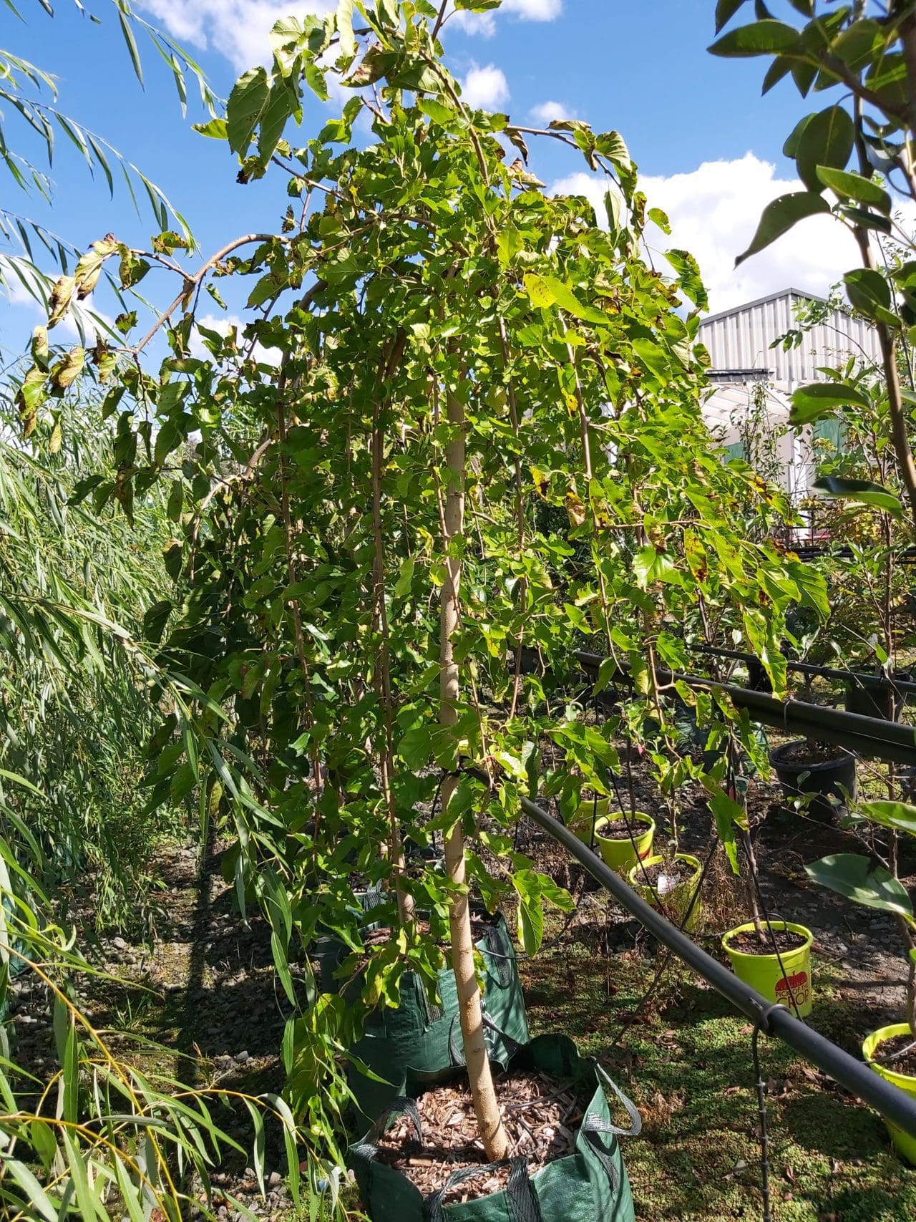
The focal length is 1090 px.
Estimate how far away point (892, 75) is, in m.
1.020
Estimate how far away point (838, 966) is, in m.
2.961
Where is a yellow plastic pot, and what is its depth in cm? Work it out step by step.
Pixel: (773, 971)
Edges: (728, 933), (811, 1001)
Span in pixels = √((811 − 728)² + (1001 − 933)²) = 107 px
Physical span ≈ 26.5 cm
Depth = focal length × physical span / span in pixels = 1090 × 26.5 / 107 = 270.0 cm
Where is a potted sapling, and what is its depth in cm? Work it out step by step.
Pixel: (761, 934)
Edges: (729, 746), (800, 1017)
Span in pixels = √((800 − 729)² + (1017 − 746)²) = 280 px
Physical span ≈ 69.2 cm
Depth = focal length × physical span / span in pixels = 1090 × 69.2 / 280 = 269.4 cm
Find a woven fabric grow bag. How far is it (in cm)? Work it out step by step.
Pixel: (437, 1028)
Edges: (354, 1094), (516, 964)
Span in pixels = √((516 − 354)² + (1094 − 964)²) = 208 px
Physical span ≈ 46.4 cm
Depth = focal length × physical span / span in pixels = 1090 × 46.4 / 208 = 243.2 cm
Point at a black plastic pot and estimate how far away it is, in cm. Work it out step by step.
Pixel: (815, 779)
Edges: (770, 758), (854, 797)
Span in pixels = √((854 − 770)² + (797 − 758)²) = 93 px
Physical span ≈ 35.1 cm
Depth = focal length × physical span / span in pixels = 1090 × 35.1 / 93 = 411.4 cm
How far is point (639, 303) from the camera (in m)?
1.579
